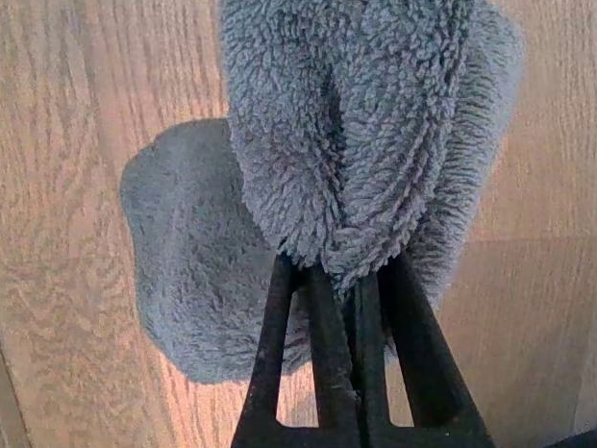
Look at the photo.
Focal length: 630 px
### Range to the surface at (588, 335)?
52.8 centimetres

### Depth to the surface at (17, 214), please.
46.9 centimetres

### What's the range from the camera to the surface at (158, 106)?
44.6 centimetres

